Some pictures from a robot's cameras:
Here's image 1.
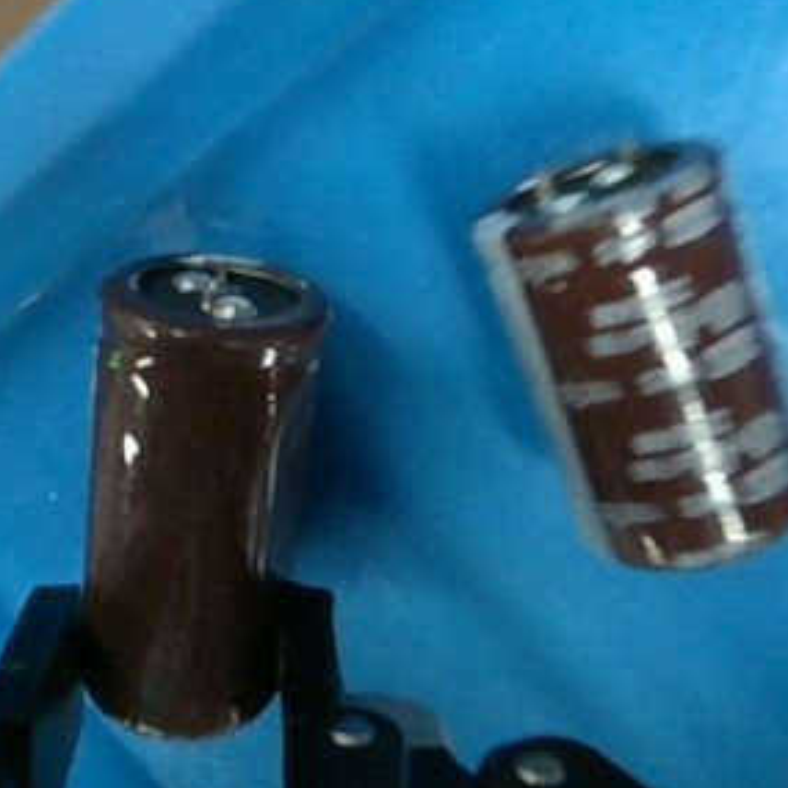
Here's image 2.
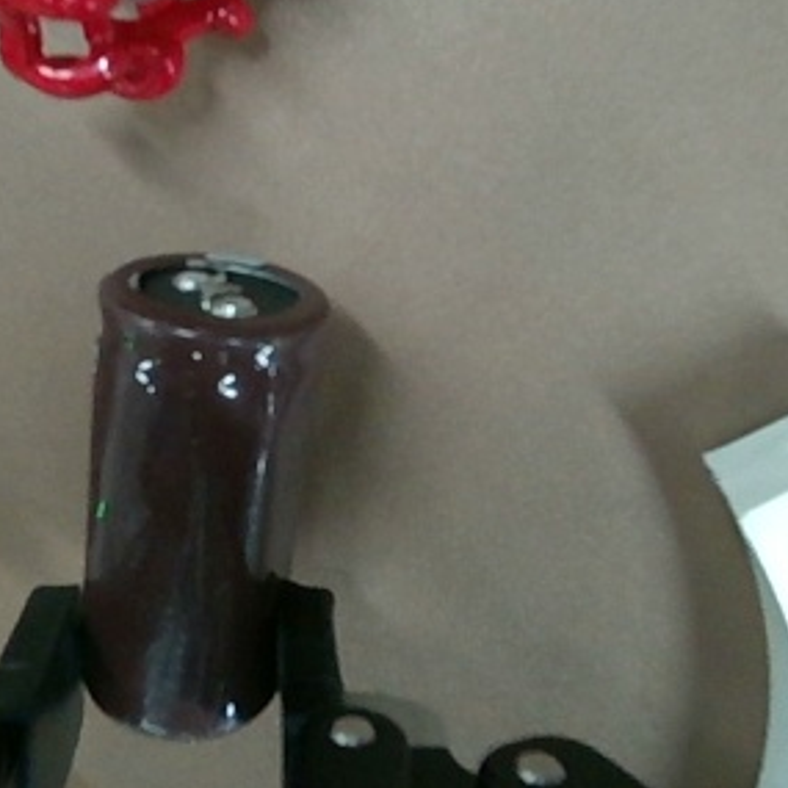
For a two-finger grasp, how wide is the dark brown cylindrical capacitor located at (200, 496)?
Approximately 1.1 inches
